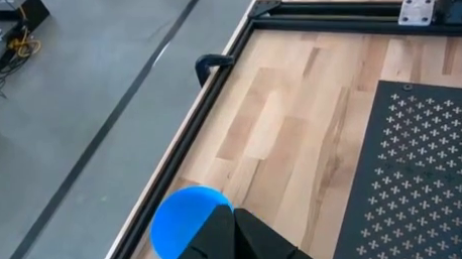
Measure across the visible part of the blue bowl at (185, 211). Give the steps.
Physical span ≈ 11.5 cm
Edge pixels: (153, 246), (213, 189)
Span in pixels = sqrt((213 - 153)^2 + (246 - 189)^2) = 83 px
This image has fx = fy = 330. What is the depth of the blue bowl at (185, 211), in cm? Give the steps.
Distance = focal length * physical span / span in pixels = 330 * 11.5 / 83 = 45.7 cm
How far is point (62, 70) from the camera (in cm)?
246.5
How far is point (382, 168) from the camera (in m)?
0.30
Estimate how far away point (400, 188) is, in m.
0.29
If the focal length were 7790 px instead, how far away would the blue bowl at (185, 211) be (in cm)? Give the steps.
Distance = focal length * physical span / span in pixels = 7790 * 11.5 / 83 = 1079.3 cm
